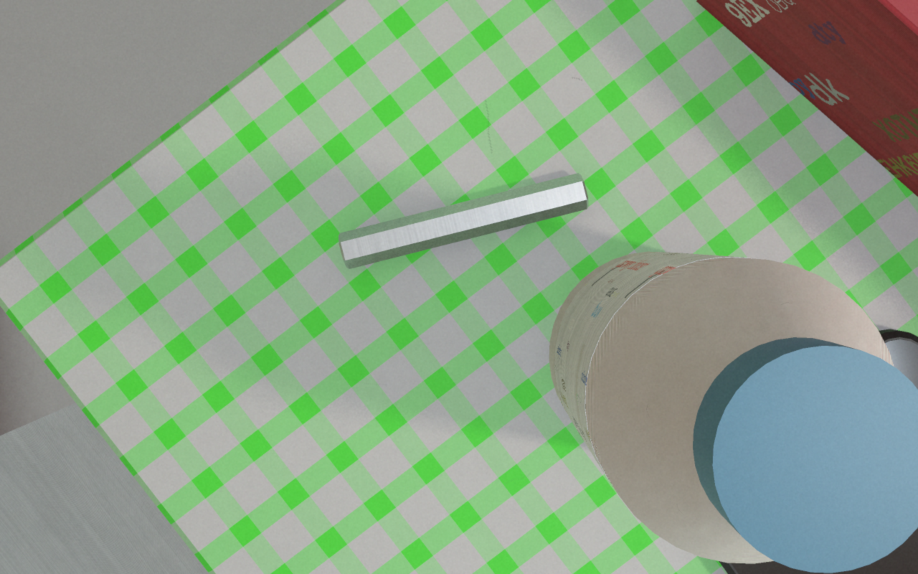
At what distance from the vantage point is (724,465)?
15.4 centimetres

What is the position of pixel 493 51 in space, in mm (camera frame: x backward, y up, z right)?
(-289, 58, 9)

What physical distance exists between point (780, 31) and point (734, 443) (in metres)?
0.137

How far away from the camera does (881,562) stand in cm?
28.6

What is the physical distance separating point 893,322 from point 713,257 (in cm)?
10.5

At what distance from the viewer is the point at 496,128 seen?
0.289m

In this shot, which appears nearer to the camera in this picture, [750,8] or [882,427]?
[882,427]

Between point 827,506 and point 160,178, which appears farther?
point 160,178

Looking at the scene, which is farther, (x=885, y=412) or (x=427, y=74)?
(x=427, y=74)

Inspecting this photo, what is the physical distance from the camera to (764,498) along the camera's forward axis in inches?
6.07

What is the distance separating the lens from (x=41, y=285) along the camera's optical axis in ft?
0.954

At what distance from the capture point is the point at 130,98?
44.14 inches

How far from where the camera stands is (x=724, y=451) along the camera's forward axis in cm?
15.4

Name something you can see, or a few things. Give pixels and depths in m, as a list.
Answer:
- bottle [741,409]: 0.154 m

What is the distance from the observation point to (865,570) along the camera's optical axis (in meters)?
0.286

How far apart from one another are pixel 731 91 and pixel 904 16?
7.9cm

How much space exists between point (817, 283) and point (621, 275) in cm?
5.7

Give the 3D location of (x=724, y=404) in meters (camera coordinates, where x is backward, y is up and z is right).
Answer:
(-0.155, -0.015, 0.035)
